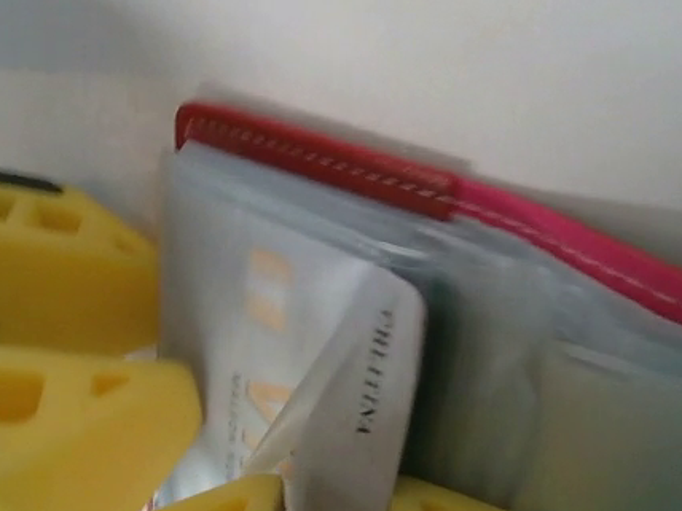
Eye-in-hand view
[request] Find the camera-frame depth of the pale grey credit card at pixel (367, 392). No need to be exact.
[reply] roughly 8 cm
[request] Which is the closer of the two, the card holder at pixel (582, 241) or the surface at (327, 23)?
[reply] the card holder at pixel (582, 241)
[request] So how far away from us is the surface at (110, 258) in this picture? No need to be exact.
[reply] roughly 12 cm
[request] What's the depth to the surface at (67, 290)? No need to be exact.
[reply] roughly 13 cm
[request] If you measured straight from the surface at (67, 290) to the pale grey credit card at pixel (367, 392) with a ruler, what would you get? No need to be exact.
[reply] roughly 7 cm
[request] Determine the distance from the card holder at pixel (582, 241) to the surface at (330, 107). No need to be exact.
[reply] roughly 4 cm
